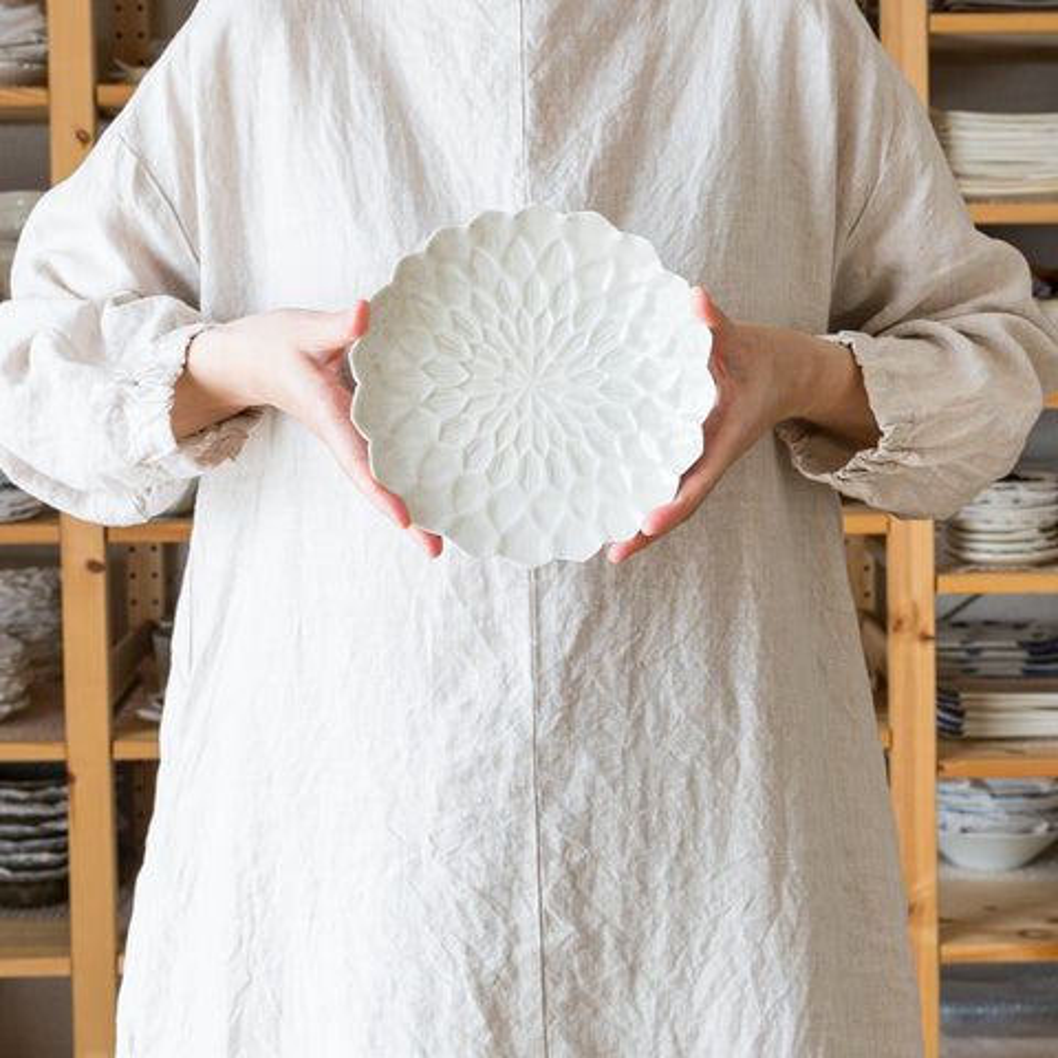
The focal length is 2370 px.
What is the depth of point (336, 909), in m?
1.448
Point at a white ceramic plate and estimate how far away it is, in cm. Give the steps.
Location: (532, 382)
Edges: (369, 444), (704, 325)
Size in the image = sqrt((704 - 369)^2 + (444 - 325)^2) = 356 px
True size ≈ 21.0 cm
Depth = focal length * true size / size in the image = 2370 * 21.0 / 356 = 139.8 cm
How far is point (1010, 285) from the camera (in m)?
1.580
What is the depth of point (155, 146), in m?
1.544
